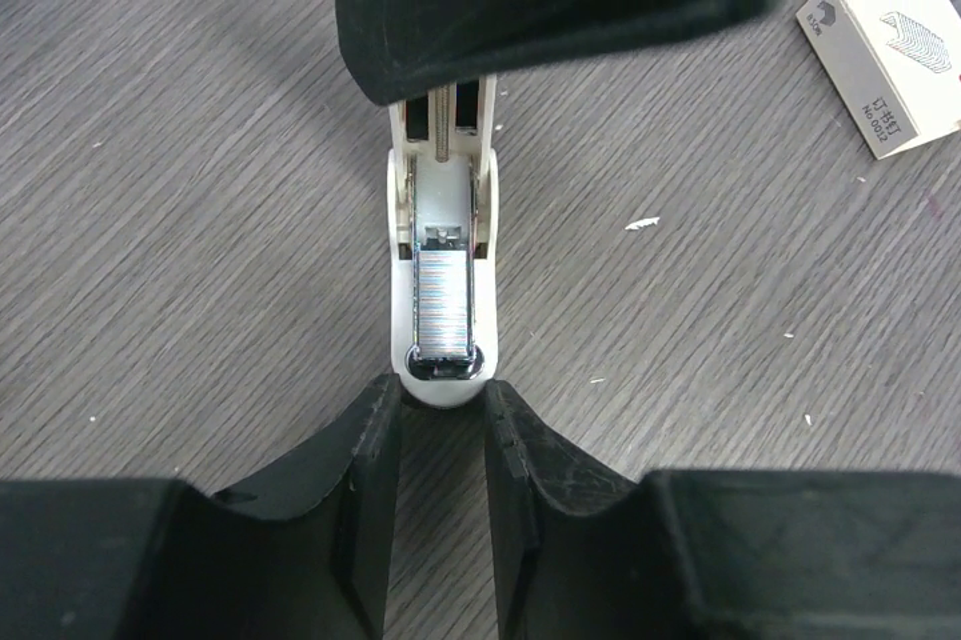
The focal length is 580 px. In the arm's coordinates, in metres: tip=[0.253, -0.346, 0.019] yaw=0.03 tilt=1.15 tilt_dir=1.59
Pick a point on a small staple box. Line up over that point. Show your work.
Small staple box: at (912, 74)
Going straight down, the gripper lands at: (438, 392)
Error right in the picture ≈ 0.134 m
Error up in the picture ≈ 0.089 m
Picture right, in the arm's axes = (cos(yaw), sin(yaw)) = (cos(0.03), sin(0.03)) = (1.000, 0.030)
Picture up, in the arm's axes = (-sin(yaw), cos(yaw)) = (-0.030, 1.000)
Move = error right × picture right + error up × picture up = 0.134 × (1.000, 0.030) + 0.089 × (-0.030, 1.000) = (0.131, 0.093) m
Goal = tip + move = (0.253, -0.346) + (0.131, 0.093) = (0.384, -0.253) m
Distance to move = √(0.131² + 0.093²) = 0.161 m
Lined up before the move (within 0.02 m)? 0.161 ≥ 0.02, so no
